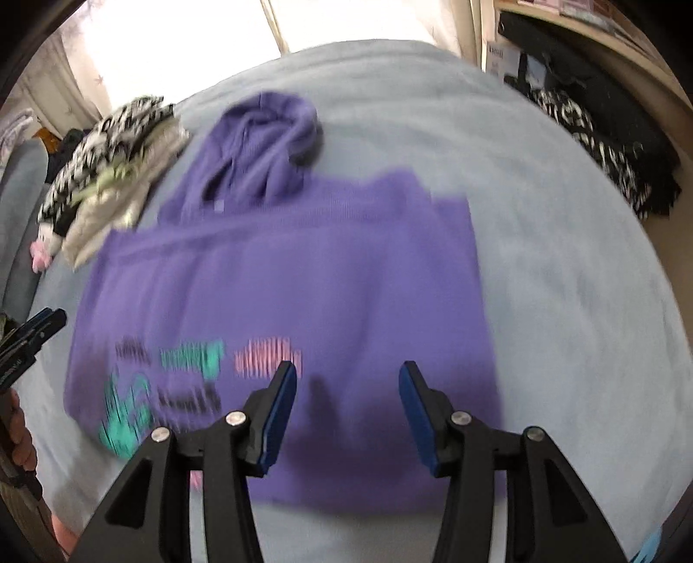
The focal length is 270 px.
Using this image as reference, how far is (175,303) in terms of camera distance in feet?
0.682

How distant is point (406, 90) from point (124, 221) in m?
0.555

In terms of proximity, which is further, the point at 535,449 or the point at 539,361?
the point at 539,361

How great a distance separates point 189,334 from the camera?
7.56 inches

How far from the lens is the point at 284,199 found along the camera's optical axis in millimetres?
261

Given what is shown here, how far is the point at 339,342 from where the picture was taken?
0.171 metres

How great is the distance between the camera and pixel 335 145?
309mm

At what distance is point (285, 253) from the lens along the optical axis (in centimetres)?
21.3

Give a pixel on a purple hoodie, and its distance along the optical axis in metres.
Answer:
(303,277), 0.200 metres

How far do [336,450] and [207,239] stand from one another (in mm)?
222

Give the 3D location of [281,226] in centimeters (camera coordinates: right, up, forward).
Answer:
(-5.9, 6.4, 22.8)

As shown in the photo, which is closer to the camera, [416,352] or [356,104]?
[416,352]

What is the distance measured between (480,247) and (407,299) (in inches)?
3.72

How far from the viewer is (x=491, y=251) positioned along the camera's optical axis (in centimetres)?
20.7

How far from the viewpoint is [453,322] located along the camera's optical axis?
163 millimetres

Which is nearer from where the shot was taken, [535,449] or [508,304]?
[535,449]

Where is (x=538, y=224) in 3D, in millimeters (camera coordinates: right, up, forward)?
(192, 74, 209)

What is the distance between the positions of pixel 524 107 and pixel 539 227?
0.339m
